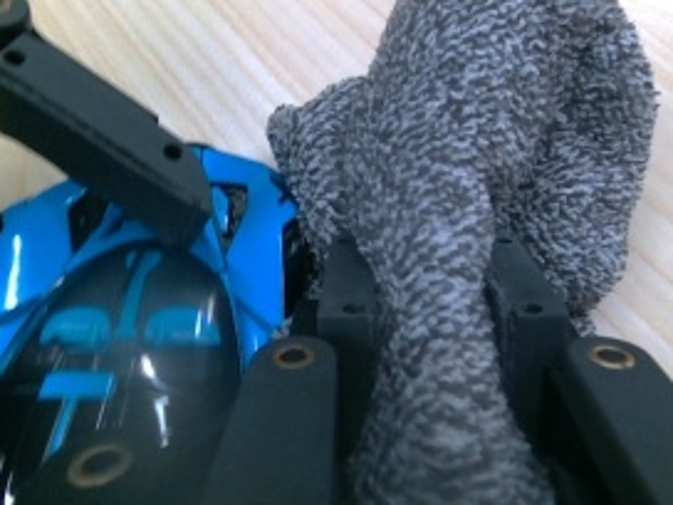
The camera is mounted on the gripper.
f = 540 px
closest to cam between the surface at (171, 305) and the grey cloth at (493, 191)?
The grey cloth at (493, 191)
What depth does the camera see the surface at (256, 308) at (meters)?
~0.100 m
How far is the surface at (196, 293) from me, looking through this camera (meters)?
~0.102 m
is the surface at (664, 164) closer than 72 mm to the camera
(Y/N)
N
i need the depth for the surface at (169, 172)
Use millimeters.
~92 mm
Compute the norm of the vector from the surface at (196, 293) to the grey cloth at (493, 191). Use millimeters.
~57 mm
